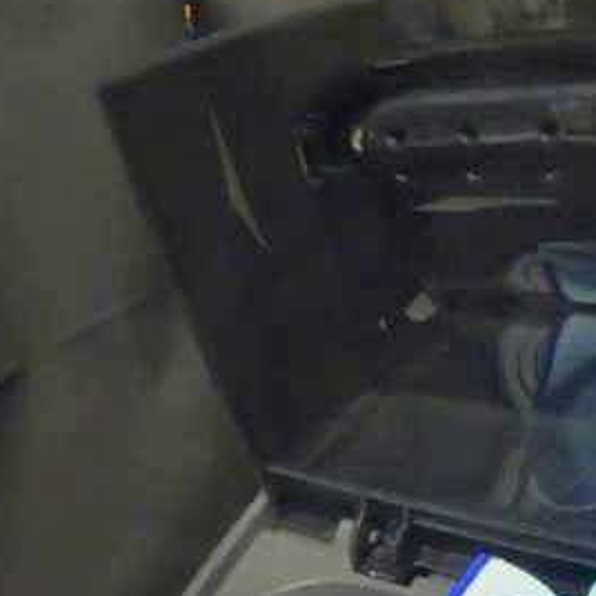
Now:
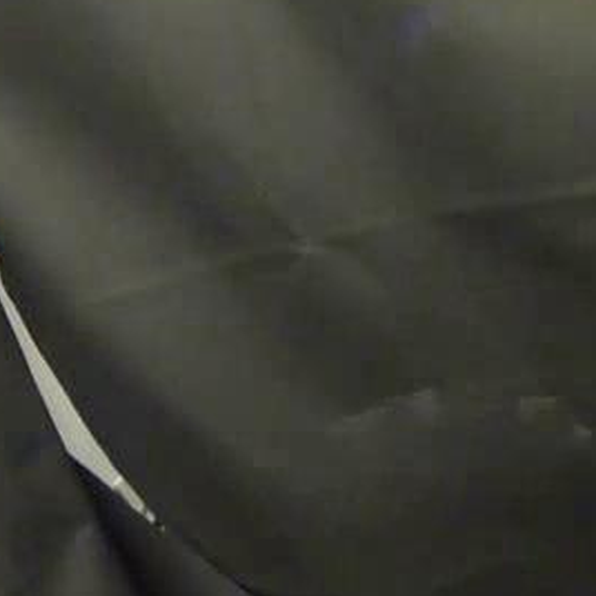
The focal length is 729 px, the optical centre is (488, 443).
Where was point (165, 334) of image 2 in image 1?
hidden
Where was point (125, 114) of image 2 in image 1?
out of view
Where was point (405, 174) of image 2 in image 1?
out of view
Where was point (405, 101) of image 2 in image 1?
out of view
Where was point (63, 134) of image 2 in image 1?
out of view
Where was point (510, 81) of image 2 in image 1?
out of view
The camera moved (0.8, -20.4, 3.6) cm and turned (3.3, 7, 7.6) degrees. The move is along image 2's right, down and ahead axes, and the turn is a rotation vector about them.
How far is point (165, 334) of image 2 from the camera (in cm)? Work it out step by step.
Same point in image 1: hidden, so can't triangulate
Depth ≈ 55.2 cm
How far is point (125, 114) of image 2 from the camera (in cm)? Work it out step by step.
Same point in image 1: out of view, so can't triangulate
Depth ≈ 43.7 cm
